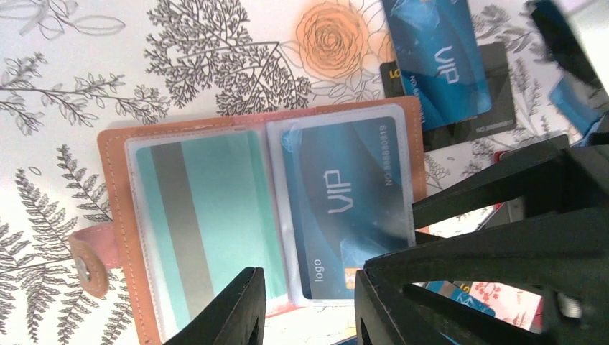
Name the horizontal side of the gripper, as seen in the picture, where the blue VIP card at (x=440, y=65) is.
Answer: right
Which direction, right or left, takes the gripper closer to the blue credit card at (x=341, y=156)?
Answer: right
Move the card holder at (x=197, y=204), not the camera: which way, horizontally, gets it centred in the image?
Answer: right
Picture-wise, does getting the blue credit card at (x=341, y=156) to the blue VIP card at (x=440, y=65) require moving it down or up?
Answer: up
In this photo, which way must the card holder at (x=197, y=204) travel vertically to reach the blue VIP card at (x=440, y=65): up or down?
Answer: up
